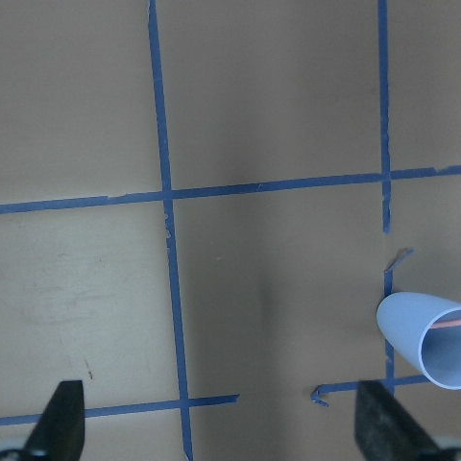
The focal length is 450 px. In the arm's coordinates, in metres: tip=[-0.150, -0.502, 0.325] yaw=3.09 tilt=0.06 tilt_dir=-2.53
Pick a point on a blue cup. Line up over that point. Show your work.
Blue cup: pixel (449, 354)
Where the gripper would land: (181, 261)
Error right in the image ≈ 0.269 m
Error up in the image ≈ -0.094 m
Image right, in the arm's axes = (cos(yaw), sin(yaw)) = (cos(3.09), sin(3.09)) = (-0.999, 0.052)
Image up, in the arm's axes = (-sin(yaw), cos(yaw)) = (-0.052, -0.999)
Move = error right · image right + error up · image up = 0.269 · (-0.999, 0.052) + (-0.094) · (-0.052, -0.999) = (-0.264, 0.108) m
Goal = tip + move = (-0.150, -0.502) + (-0.264, 0.108) = (-0.414, -0.394) m
Distance to move = √((-0.264)² + 0.108²) = 0.285 m
Lined up before the move (within 0.02 m)? 0.285 ≥ 0.02, so no
